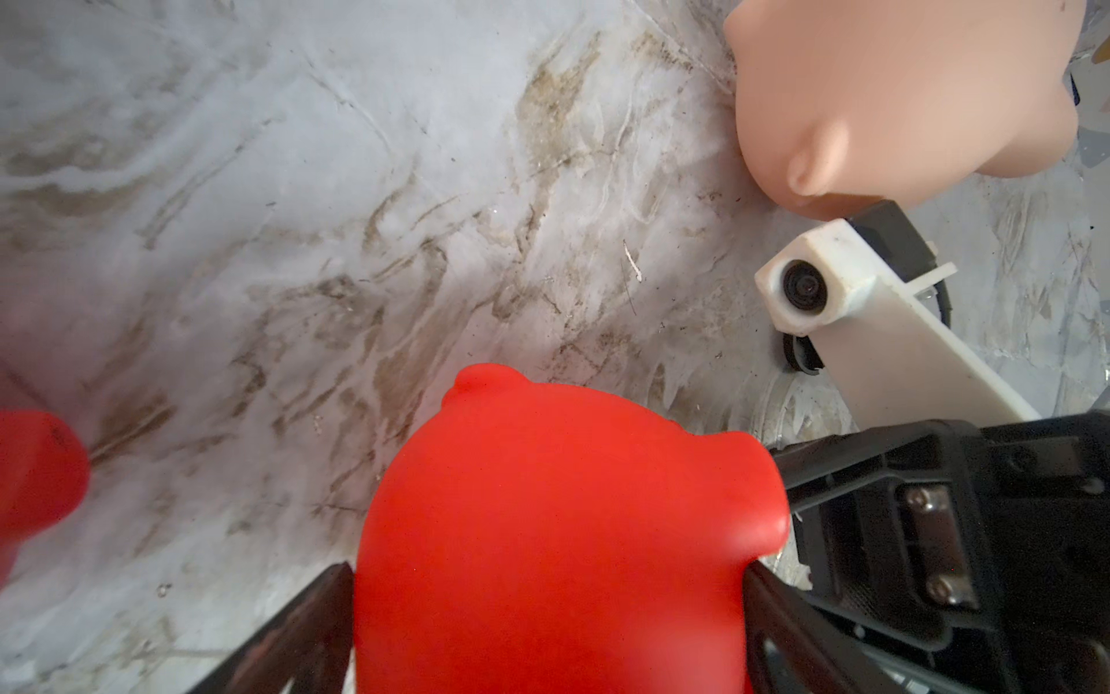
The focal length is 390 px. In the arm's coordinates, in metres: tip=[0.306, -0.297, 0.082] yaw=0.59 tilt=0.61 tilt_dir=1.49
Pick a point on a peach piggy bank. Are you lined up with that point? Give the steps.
Peach piggy bank: at (892, 97)
Where the gripper would land if lowered straight down: (548, 581)
Error right in the picture ~ 0.121 m
Error up in the picture ~ 0.133 m
Picture right, in the arm's axes = (cos(yaw), sin(yaw)) = (cos(0.59), sin(0.59)) = (0.831, 0.556)
Picture up, in the arm's axes = (-sin(yaw), cos(yaw)) = (-0.556, 0.831)
Move = error right * picture right + error up * picture up = 0.121 * (0.831, 0.556) + 0.133 * (-0.556, 0.831) = (0.027, 0.178) m
Target = tip + move = (0.306, -0.297) + (0.027, 0.178) = (0.333, -0.119) m
Length of the move = sqrt(0.027**2 + 0.178**2) = 0.180 m
Lined up (within 0.02 m)? 0.180 >= 0.02, so no
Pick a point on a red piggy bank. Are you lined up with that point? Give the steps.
Red piggy bank: at (564, 533)
Where the gripper would land if lowered straight down: (548, 581)
Error right in the picture ~ -0.003 m
Error up in the picture ~ 0.017 m
Picture right, in the arm's axes = (cos(yaw), sin(yaw)) = (cos(0.59), sin(0.59)) = (0.831, 0.556)
Picture up, in the arm's axes = (-sin(yaw), cos(yaw)) = (-0.556, 0.831)
Move = error right * picture right + error up * picture up = -0.003 * (0.831, 0.556) + 0.017 * (-0.556, 0.831) = (-0.012, 0.012) m
Target = tip + move = (0.306, -0.297) + (-0.012, 0.012) = (0.294, -0.285) m
Length of the move = sqrt((-0.012)**2 + 0.012**2) = 0.017 m
Lined up (within 0.02 m)? 0.017 < 0.02, so yes
